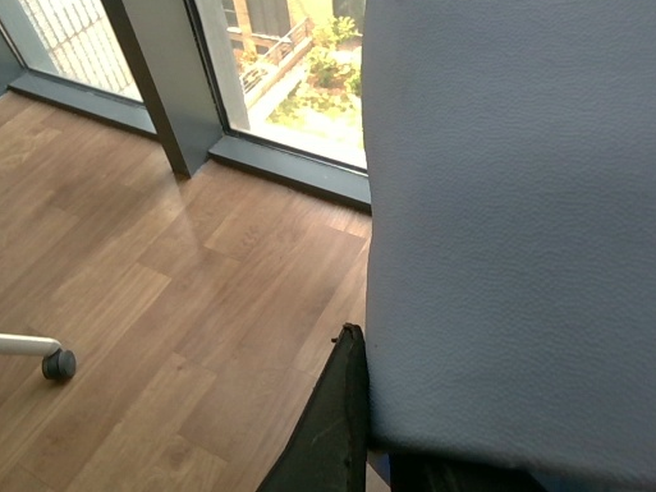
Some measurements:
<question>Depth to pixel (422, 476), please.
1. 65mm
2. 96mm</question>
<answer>1. 65mm</answer>
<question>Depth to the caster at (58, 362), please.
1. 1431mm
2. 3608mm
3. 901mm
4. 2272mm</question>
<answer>3. 901mm</answer>
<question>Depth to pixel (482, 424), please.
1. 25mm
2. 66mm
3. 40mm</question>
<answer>2. 66mm</answer>
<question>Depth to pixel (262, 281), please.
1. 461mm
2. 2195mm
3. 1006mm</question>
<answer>3. 1006mm</answer>
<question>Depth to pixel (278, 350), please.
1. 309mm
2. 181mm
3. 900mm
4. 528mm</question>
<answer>3. 900mm</answer>
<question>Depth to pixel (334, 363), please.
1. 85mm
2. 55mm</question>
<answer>1. 85mm</answer>
